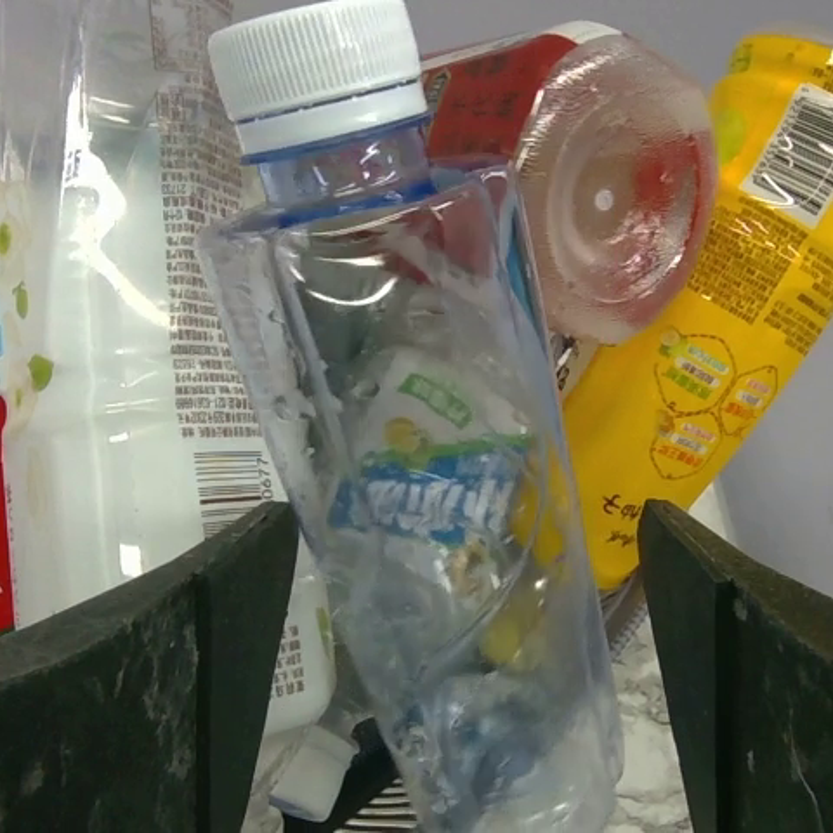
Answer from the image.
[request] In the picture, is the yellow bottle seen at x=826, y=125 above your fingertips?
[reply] yes
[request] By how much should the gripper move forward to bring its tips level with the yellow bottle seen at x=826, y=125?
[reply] approximately 0.108 meters
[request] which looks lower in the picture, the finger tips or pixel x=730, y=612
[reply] pixel x=730, y=612
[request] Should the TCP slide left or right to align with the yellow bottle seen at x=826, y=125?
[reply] right
